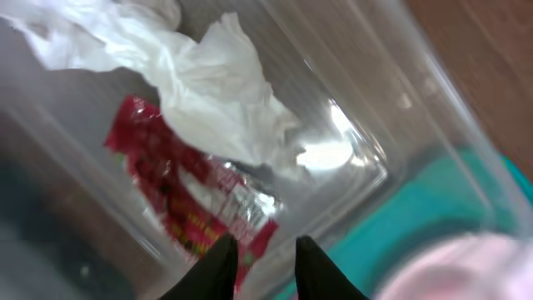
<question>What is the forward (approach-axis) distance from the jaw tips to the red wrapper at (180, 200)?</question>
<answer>0.078 meters from the fingertips.</answer>
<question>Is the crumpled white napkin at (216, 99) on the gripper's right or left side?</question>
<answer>I'd say left.</answer>
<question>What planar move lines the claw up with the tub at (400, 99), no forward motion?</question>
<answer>Just 0.100 meters to the right and 0.018 meters up.</answer>
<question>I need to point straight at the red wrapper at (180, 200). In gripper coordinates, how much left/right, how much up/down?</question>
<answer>To center the red wrapper at (180, 200) on the tool axis, the gripper moves 0.058 meters to the left and 0.038 meters down.</answer>
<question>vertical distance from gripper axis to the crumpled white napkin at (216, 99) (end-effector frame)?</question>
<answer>Around 0.028 meters up, I think.</answer>
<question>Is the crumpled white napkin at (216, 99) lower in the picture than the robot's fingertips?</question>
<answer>No.</answer>
